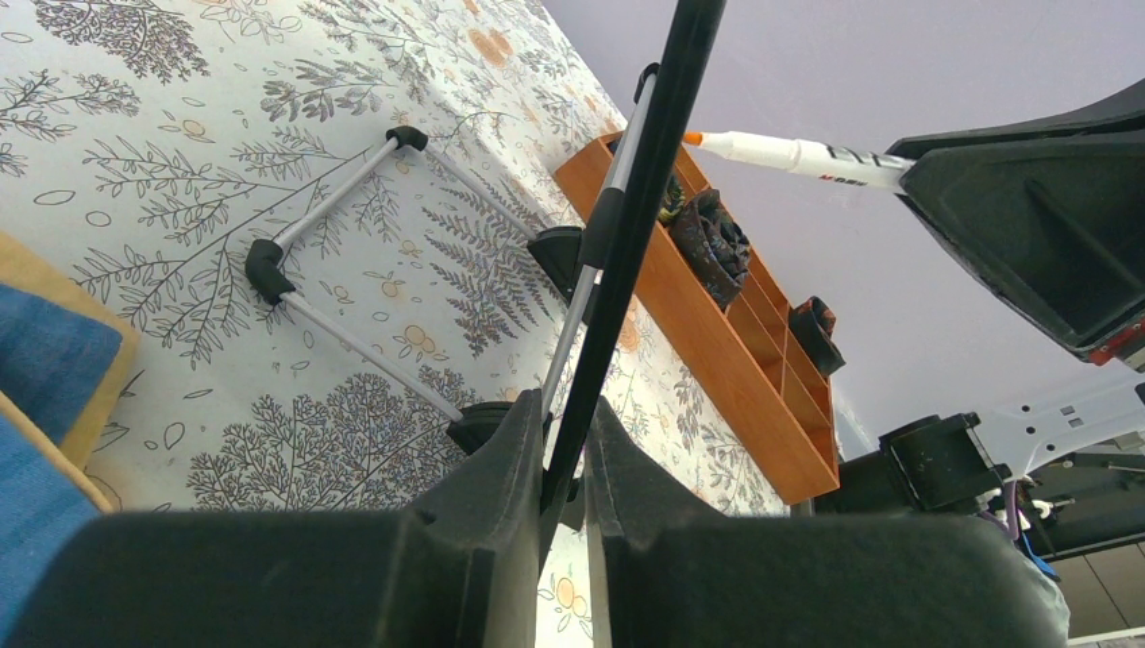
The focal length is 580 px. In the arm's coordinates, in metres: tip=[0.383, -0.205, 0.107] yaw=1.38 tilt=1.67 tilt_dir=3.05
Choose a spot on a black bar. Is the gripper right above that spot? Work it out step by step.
Black bar: at (658, 127)
Spot straight below the gripper: (345, 545)
Error right in the image ≈ -0.046 m (measured in the arm's xy plane; from this camera angle, the point appears right of the landing spot)
Error up in the image ≈ -0.011 m (measured in the arm's xy plane; from this camera angle, the point appears above the landing spot)
Image right, in the arm's axes = (cos(yaw), sin(yaw)) = (cos(1.38), sin(1.38)) = (0.190, 0.982)
Image up, in the arm's axes = (-sin(yaw), cos(yaw)) = (-0.982, 0.190)
Move = error right × image right + error up × image up = -0.046 × (0.190, 0.982) + (-0.011) × (-0.982, 0.190) = (0.002, -0.047) m
New position = tip + move = (0.383, -0.205) + (0.002, -0.047) = (0.385, -0.252) m
Length of the move = √(0.002² + (-0.047)²) = 0.047 m
Lined up (within 0.02 m)? 0.047 ≥ 0.02, so no
